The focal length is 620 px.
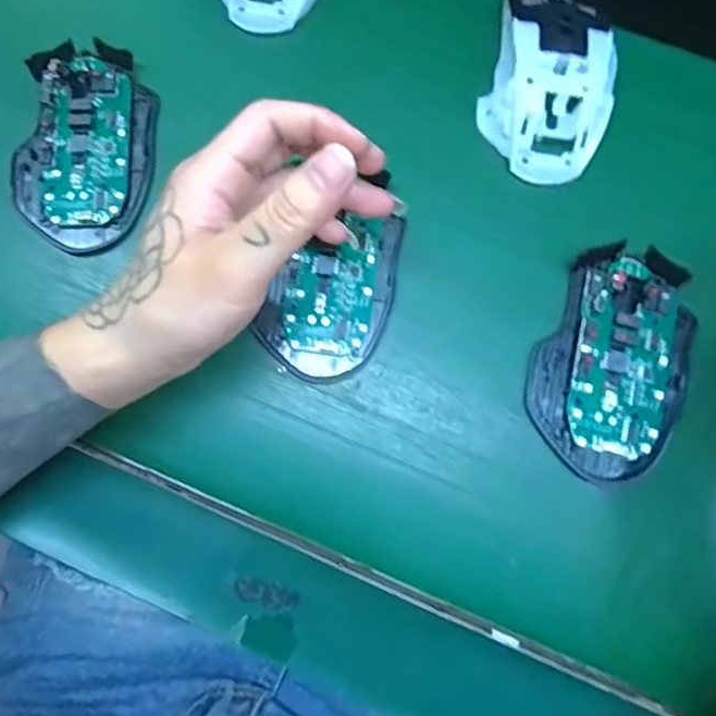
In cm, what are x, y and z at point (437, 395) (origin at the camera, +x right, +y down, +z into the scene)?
(3.9, 1.7, 32.9)

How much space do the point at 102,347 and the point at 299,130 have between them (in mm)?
116

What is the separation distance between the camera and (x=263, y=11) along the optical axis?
335mm

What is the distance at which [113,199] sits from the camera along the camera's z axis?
31.6 cm

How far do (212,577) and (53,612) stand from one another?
0.640 feet

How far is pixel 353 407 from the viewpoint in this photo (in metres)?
0.323

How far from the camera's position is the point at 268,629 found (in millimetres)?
309

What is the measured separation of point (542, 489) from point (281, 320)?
0.532 ft

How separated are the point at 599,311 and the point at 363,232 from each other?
126 mm

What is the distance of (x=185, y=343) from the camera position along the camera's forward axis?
232 mm

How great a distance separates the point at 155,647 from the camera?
432 mm

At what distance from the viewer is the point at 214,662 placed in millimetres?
442

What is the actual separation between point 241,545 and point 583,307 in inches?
8.34

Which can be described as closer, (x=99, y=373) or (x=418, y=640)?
(x=99, y=373)

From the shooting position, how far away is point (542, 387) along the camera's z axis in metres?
0.329

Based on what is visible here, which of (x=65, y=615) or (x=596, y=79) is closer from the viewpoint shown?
(x=596, y=79)

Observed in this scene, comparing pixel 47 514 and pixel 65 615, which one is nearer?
pixel 47 514

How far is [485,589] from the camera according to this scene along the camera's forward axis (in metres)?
0.347

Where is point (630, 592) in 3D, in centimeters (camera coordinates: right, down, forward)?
(14.6, 12.5, 37.1)

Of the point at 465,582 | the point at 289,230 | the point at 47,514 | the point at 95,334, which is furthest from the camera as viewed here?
the point at 465,582

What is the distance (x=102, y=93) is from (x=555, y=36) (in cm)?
24.5

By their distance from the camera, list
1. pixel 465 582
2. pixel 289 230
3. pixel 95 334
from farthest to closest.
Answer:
pixel 465 582
pixel 95 334
pixel 289 230

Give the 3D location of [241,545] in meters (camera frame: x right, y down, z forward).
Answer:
(-0.060, 0.092, 0.318)
